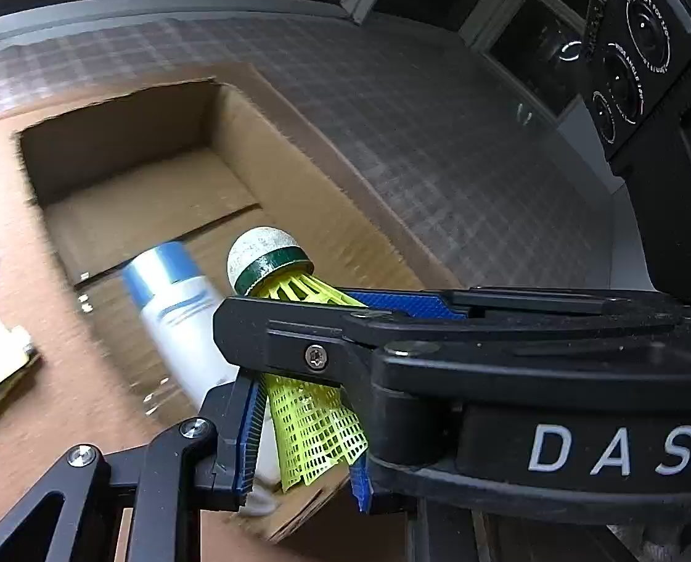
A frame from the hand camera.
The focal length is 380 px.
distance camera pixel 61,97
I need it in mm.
247 mm
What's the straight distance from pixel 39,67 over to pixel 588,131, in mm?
1427 mm
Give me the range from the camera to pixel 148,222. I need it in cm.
23.0 cm
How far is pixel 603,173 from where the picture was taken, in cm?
104.2 cm
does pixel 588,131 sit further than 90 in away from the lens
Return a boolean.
False
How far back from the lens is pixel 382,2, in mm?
752 mm
